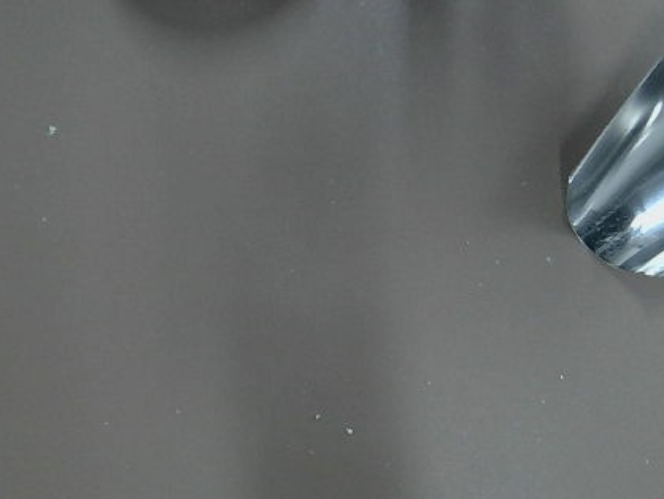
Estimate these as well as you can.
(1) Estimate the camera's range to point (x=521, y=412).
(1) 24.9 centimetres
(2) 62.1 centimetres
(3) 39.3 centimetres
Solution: (3) 39.3 centimetres
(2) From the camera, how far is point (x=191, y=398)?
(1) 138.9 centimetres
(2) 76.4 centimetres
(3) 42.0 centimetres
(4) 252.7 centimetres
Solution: (3) 42.0 centimetres
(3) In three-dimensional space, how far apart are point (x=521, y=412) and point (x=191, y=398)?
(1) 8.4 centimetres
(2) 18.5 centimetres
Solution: (2) 18.5 centimetres
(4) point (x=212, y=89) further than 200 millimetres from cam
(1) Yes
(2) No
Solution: (1) Yes
